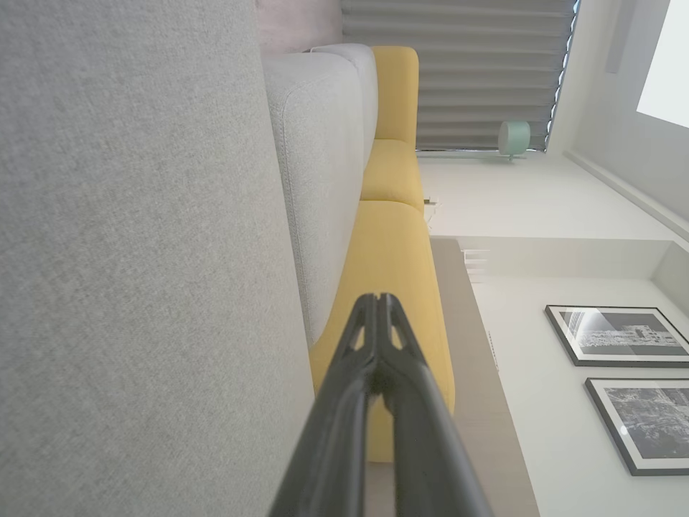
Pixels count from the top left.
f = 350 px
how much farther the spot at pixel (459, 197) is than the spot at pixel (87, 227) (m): 2.4
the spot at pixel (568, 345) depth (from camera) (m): 1.6
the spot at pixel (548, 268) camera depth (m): 2.1
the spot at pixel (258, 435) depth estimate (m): 0.3
